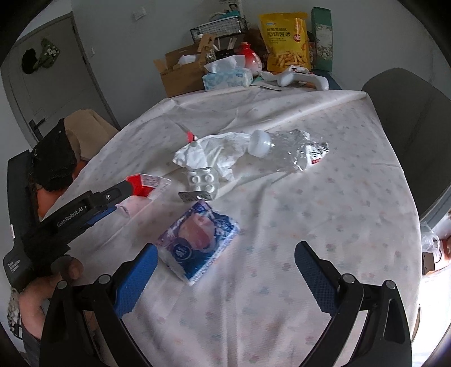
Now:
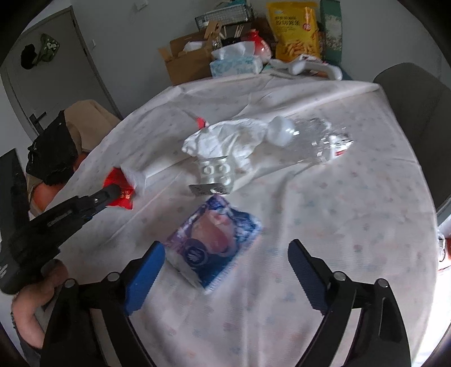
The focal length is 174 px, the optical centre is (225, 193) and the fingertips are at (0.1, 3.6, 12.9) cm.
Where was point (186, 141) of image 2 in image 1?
[177, 154]
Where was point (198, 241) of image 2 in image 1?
[184, 240]
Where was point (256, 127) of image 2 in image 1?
[240, 140]
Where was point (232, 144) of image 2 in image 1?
[216, 156]
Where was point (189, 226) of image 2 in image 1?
[177, 227]
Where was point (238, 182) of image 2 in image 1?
[222, 189]
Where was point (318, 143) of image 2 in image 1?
[294, 153]
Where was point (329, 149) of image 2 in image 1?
[305, 158]
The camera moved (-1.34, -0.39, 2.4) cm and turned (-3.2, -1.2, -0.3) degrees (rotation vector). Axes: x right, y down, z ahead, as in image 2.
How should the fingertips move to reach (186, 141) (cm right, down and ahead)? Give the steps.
Match in image 1: (177, 154)
Lens distortion: small
With the camera's turn undone = (177, 154) rotated by (3.2, 1.2, 0.3) degrees = (180, 144)
Shift in x = 180 − 186 = -6 px, too small to triangulate
Estimated depth ≈ 18.9 cm
Right of the camera ≈ -4.4 cm
Down from the camera ≈ -5.9 cm
Offset = (right, down, depth) − fingertips = (-4.4, -5.9, 18.9) − (0.1, 3.6, 12.9) = (-4.5, -9.5, 6.0) cm
Between the fingers? no
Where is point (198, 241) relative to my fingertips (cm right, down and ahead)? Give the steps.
Match in image 1: (184, 240)
Lens distortion: too large to triangulate
Estimated depth ≈ 13.3 cm
Right of the camera = (x − centre x) × depth ÷ focal length = (198 − 225) × 13.3 ÷ 174 = -2.1 cm
Down from the camera = (y − centre y) × depth ÷ focal length = (241 − 193) × 13.3 ÷ 174 = 3.7 cm
Offset = (right, down, depth) − fingertips = (-2.1, 3.7, 13.3) − (0.1, 3.6, 12.9) = (-2.2, 0.1, 0.4) cm
Between the fingers? maybe
